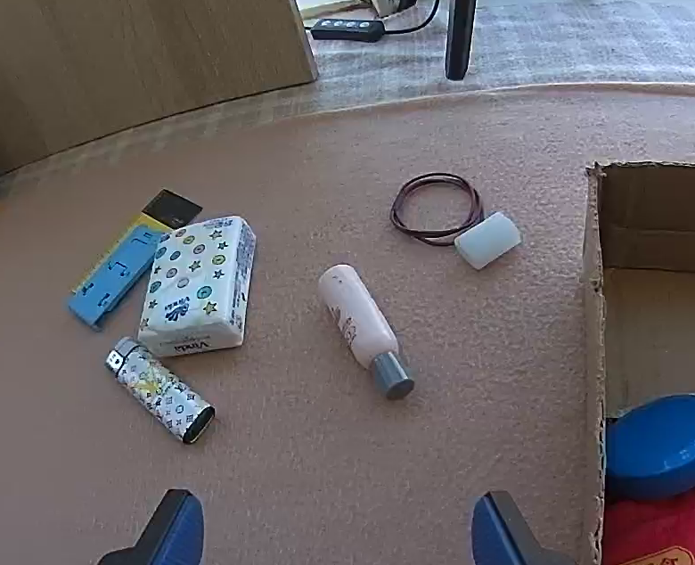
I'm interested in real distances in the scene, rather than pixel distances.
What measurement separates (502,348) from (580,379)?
0.126 feet

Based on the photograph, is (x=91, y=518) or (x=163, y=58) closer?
(x=91, y=518)

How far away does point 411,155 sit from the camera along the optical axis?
0.335 m

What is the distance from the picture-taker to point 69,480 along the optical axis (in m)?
0.258

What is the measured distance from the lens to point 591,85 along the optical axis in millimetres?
338

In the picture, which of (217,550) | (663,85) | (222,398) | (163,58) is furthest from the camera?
(163,58)

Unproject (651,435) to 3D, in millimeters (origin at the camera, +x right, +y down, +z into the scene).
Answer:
(110, 51, 170)

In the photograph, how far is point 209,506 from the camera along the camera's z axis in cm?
23.1

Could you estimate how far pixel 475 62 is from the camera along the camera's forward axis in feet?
1.276

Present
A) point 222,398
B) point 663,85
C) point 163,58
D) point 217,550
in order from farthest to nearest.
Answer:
point 163,58, point 663,85, point 222,398, point 217,550

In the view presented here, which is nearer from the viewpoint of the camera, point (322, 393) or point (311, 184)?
point (322, 393)

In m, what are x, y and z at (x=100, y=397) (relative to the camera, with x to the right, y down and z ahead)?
(-0.141, 0.062, 0.287)

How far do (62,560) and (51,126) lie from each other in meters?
0.411

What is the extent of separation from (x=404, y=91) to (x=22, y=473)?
0.359 m

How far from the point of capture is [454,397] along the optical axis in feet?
0.765

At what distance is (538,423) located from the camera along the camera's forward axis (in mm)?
215

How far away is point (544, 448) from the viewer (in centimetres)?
20.8

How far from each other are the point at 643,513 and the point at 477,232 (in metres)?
0.159

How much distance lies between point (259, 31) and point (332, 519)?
0.353 m

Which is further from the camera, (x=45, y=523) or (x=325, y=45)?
(x=325, y=45)

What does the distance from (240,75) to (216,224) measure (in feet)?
0.610

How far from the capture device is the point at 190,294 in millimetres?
274

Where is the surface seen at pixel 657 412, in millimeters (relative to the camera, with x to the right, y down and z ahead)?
(117, 45, 179)
